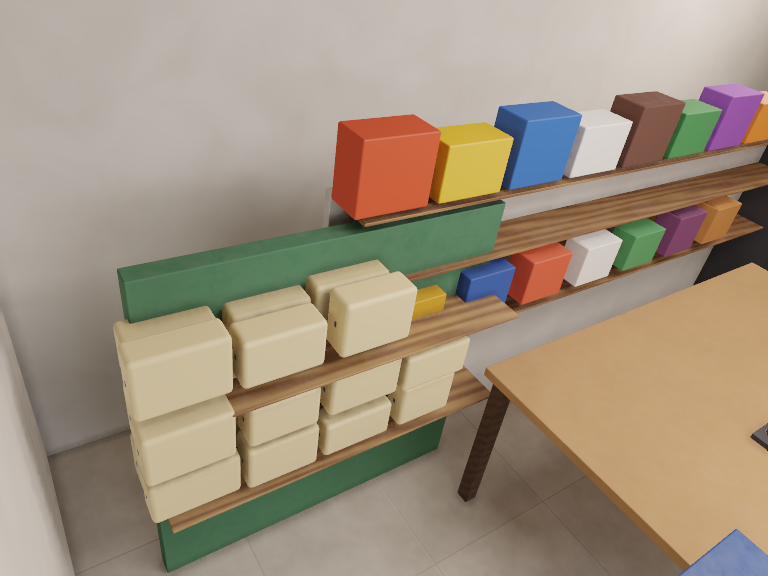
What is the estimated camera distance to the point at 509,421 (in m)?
2.98

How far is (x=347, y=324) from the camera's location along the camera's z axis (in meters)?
1.62

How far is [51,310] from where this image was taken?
212.5 centimetres

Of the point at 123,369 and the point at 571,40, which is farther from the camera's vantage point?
the point at 571,40

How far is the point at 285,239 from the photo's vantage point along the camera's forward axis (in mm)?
1651

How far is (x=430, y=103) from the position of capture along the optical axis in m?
2.55

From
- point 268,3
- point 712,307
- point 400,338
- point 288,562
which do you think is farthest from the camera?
point 712,307

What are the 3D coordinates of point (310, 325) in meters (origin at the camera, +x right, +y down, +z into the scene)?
(-0.193, 0.099, 1.553)

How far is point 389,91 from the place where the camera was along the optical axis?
240.1cm

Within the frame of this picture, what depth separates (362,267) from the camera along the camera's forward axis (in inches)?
70.25

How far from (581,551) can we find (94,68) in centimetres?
251.9

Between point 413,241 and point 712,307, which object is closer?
point 413,241

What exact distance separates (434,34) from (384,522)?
1.99 meters

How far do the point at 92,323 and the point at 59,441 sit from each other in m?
0.60

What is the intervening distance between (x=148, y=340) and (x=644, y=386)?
1.75 metres

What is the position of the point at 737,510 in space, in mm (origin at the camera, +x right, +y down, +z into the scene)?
(1073, 675, 1790)

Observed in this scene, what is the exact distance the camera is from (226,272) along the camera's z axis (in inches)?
60.82

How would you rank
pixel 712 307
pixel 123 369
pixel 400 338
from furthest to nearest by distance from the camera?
pixel 712 307
pixel 400 338
pixel 123 369

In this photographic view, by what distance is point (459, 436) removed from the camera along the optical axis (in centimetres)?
285.7

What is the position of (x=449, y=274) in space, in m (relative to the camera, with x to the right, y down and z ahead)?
(0.231, -0.048, 2.077)

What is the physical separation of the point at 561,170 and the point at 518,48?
88.9 centimetres

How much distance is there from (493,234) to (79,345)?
162.1 cm
